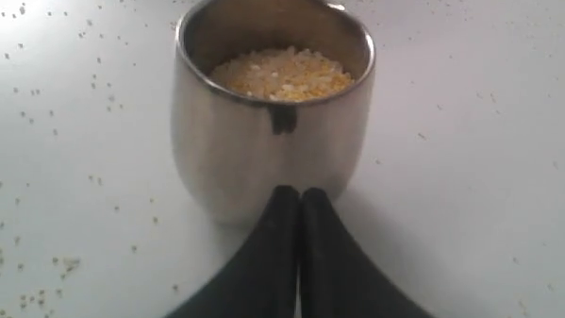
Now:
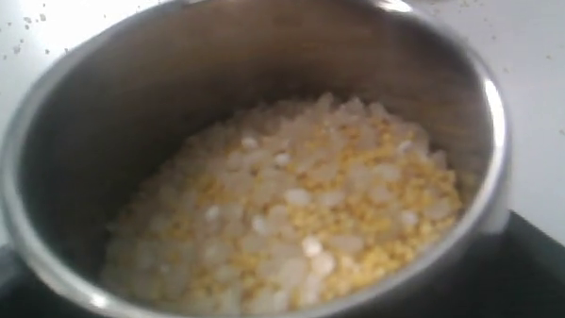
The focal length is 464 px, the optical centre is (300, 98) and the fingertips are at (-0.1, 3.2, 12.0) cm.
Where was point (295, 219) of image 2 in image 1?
[288, 95]
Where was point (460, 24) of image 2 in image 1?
[358, 13]
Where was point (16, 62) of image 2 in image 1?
[26, 21]
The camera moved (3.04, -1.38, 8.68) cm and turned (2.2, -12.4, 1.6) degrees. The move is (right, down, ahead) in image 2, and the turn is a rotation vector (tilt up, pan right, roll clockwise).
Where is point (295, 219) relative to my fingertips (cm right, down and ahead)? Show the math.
Same point in image 1: (288, 95)
Lens distortion: small
With the camera's turn undone = (288, 95) rotated by (-2.2, 12.4, -1.6) degrees = (390, 112)
Shift in y = 112 − 219 = -107 px
Pixels from centre = 112 − 98 = 14 px
Depth = (focal length × move down − pixels from centre × move ahead) / shift = (464 × (-1.38) − 14 × 8.68) / (-107) = (-640.32 − 121.52) / (-107) = -761.84 / (-107) = 7.1 cm
Right of the camera = (x − centre x) × depth / focal length = (295 − 300) × 7.1 / 464 = -0.1 cm
Down from the camera = (y − centre y) × depth / focal length = (219 − 98) × 7.1 / 464 = 1.9 cm
Offset = (right, down, depth) − fingertips = (-0.1, 1.9, 7.1) − (-0.1, 3.2, 12.0) = (0.0, -1.3, -4.9) cm
Between the fingers? no
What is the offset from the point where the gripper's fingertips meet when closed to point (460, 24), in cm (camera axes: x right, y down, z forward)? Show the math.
Same point in image 1: (358, 13)
Lens distortion: small
With the camera's turn undone = (358, 13) rotated by (-2.2, 12.4, -1.6) degrees = (461, 24)
Shift in x = 461 − 460 = 1 px, too small to triangulate
Depth ≈ 21.7 cm
Right of the camera = (x − centre x) × depth / focal length = (460 − 300) × 21.7 / 464 = 7.5 cm
Down from the camera = (y − centre y) × depth / focal length = (24 − 98) × 21.7 / 464 = -3.5 cm
Offset = (right, down, depth) − fingertips = (7.5, -3.5, 21.7) − (-0.1, 3.2, 12.0) = (7.6, -6.7, 9.7) cm
Between the fingers? no
